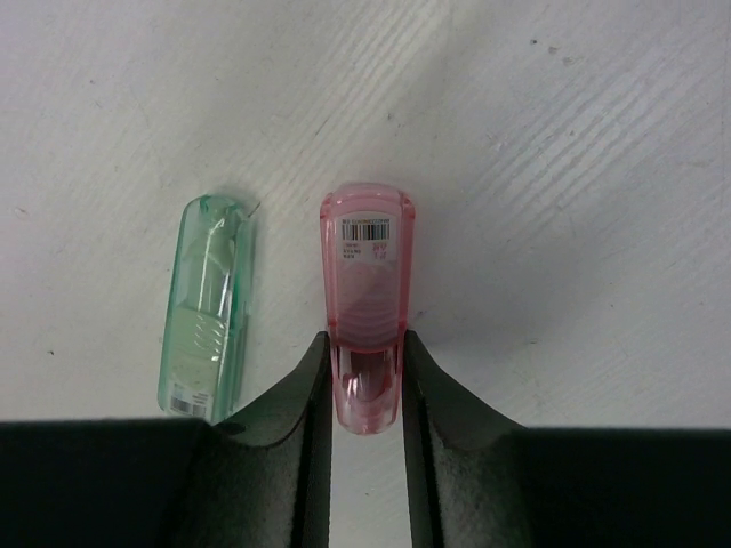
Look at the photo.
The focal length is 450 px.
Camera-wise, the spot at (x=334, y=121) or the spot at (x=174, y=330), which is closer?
the spot at (x=334, y=121)
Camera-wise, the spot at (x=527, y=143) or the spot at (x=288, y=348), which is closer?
the spot at (x=527, y=143)
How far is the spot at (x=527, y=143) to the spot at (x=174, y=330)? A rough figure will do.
0.13 m
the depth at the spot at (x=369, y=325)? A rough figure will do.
0.13 m
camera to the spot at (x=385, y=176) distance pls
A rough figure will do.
0.13 m
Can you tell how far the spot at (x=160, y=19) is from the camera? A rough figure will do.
0.12 m
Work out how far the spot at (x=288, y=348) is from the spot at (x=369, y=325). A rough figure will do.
0.04 m
